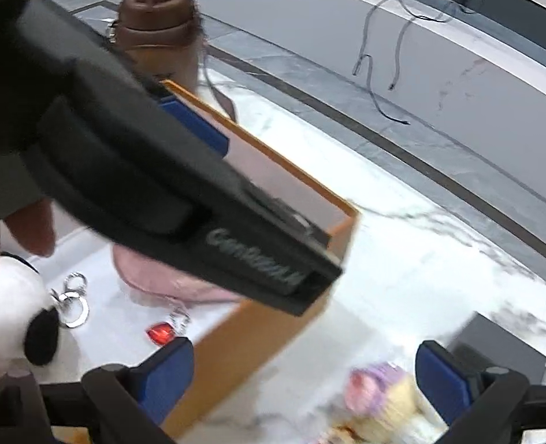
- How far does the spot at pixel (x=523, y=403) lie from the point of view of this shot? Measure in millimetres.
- Approximately 74 millimetres.
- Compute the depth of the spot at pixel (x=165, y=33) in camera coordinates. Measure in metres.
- Approximately 0.453 metres.
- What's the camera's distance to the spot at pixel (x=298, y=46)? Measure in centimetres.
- Approximately 150.8 centimetres.
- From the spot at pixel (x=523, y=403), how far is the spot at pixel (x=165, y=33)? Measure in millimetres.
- Approximately 489 millimetres.
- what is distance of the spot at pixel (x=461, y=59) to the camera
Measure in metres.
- Approximately 1.124 metres.
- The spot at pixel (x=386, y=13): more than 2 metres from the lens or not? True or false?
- False.
